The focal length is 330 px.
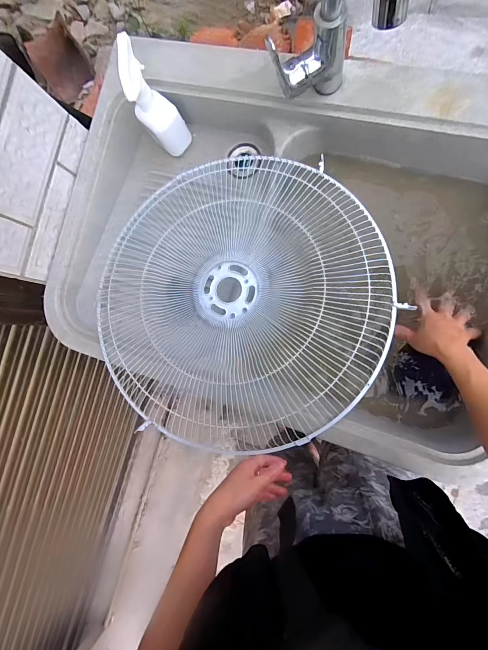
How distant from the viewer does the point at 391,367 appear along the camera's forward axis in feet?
1.846

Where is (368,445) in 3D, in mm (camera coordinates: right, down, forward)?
(182, 176, 478)

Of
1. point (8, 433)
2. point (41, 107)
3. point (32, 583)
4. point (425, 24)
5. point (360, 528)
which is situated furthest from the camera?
point (425, 24)

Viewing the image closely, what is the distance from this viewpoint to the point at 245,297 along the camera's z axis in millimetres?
487

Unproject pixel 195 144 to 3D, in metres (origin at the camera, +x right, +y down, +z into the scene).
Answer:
(-0.095, -0.352, 0.642)

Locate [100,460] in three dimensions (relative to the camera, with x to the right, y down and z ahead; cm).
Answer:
(-48.6, 45.7, 110.8)

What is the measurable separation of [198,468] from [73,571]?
0.546m

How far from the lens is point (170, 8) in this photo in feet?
4.225

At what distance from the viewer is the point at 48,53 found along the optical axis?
100.8 centimetres

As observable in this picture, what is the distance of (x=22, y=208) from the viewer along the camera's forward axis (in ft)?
1.682

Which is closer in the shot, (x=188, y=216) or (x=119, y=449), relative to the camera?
(x=188, y=216)

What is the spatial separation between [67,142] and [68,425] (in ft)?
2.309

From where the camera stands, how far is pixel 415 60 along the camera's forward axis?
1178mm

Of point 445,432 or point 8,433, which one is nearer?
point 445,432

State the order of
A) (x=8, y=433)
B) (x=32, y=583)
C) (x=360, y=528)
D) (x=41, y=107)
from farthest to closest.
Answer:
(x=32, y=583) > (x=8, y=433) > (x=41, y=107) > (x=360, y=528)

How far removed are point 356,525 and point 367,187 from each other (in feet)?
1.763

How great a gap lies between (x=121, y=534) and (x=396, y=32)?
7.037ft

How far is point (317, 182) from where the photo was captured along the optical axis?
504 millimetres

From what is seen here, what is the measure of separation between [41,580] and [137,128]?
126.3 cm

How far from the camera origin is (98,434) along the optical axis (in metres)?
1.055

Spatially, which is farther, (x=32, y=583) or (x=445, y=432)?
(x=32, y=583)

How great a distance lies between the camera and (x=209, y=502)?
422 mm

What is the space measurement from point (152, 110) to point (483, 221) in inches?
22.66
